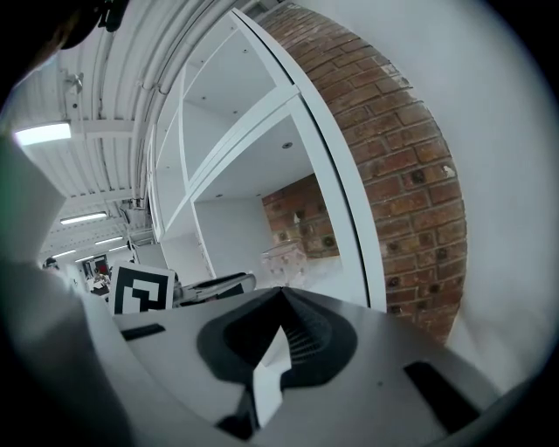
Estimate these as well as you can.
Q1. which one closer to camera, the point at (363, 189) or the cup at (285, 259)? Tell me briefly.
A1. The point at (363, 189) is the nearer one.

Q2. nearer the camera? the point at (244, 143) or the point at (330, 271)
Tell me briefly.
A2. That's the point at (244, 143).

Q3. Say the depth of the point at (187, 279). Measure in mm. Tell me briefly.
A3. Around 733 mm.

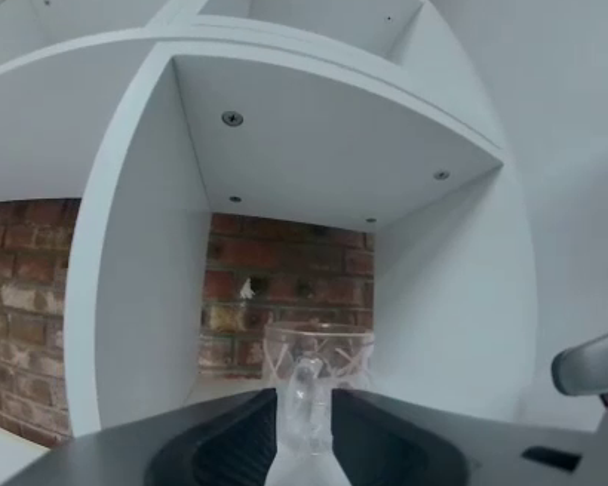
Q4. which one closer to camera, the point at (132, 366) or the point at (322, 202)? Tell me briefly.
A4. The point at (132, 366) is the nearer one.

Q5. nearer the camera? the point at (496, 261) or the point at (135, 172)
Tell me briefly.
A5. That's the point at (135, 172).

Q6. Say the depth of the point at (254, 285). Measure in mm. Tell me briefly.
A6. Around 380 mm.

